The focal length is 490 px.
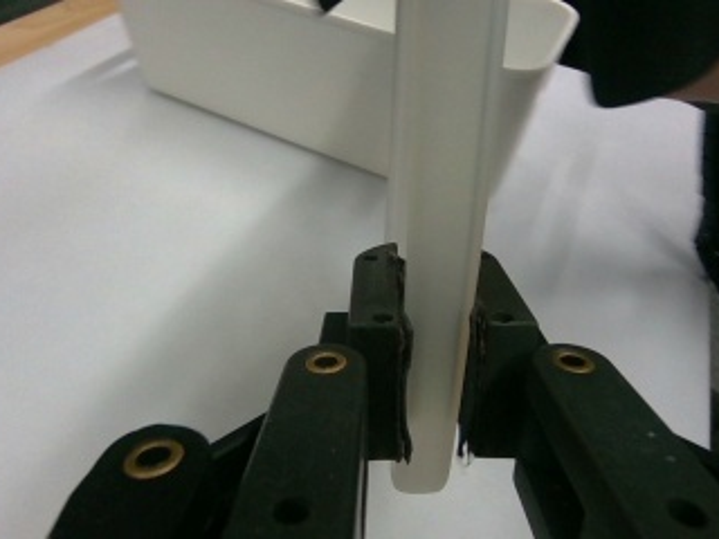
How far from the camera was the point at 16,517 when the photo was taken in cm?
17.6

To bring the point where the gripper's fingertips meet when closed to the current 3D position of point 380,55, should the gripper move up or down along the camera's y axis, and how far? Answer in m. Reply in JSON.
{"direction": "up", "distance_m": 0.115}

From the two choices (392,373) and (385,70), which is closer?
(392,373)

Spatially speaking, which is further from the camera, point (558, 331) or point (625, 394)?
point (558, 331)

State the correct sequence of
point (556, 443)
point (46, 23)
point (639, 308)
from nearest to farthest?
1. point (556, 443)
2. point (639, 308)
3. point (46, 23)

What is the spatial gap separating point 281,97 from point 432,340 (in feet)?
0.837

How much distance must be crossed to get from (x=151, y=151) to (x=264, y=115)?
75 millimetres

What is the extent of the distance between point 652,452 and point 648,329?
22.7 cm

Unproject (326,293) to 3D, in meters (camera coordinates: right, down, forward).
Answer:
(-0.016, 0.012, 0.250)

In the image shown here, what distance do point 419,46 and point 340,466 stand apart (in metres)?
0.051

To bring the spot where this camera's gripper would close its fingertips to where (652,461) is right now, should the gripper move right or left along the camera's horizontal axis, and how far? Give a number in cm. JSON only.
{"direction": "right", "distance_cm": 1.9}

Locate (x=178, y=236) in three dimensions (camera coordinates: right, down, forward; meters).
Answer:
(-0.098, -0.018, 0.269)

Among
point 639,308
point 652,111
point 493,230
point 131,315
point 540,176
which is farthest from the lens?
point 652,111

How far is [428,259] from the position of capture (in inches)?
2.91

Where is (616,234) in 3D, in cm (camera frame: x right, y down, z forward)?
(15.7, -2.1, 29.1)

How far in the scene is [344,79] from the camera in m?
0.266

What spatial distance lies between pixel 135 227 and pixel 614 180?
0.304 meters

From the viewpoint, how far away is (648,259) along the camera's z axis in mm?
280

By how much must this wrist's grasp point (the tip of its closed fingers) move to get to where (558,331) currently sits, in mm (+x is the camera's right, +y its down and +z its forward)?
(87, 24, 130)

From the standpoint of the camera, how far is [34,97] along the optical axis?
0.346m

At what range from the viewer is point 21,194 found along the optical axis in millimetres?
283

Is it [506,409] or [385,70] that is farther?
[385,70]

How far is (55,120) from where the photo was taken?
331 millimetres

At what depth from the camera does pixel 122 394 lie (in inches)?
8.21

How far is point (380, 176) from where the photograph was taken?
31.2cm

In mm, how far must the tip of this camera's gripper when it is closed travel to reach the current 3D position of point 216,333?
143
